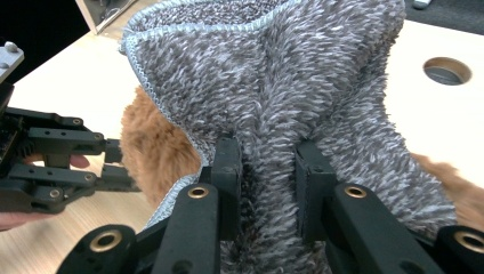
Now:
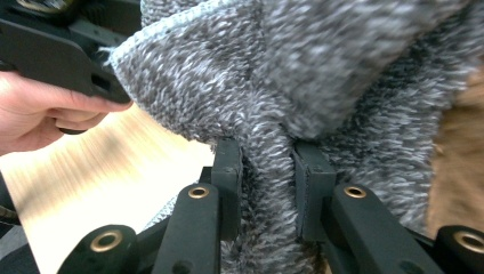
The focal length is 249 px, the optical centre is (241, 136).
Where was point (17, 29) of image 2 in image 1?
out of view
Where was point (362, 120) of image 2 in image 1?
hidden
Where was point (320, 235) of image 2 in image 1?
on the gripper
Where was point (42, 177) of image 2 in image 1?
out of view
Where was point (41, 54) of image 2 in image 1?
out of view
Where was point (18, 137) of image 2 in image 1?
out of view
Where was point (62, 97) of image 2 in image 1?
out of view
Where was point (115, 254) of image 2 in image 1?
on the gripper
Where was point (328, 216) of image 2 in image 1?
on the gripper
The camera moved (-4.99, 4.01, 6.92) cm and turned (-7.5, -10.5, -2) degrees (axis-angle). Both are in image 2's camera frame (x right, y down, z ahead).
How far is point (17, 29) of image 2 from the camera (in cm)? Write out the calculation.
Same point in image 1: out of view, so can't triangulate
Depth: about 10.6 cm
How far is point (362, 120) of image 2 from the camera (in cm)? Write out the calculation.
Same point in image 1: hidden, so can't triangulate
Depth: about 9.2 cm
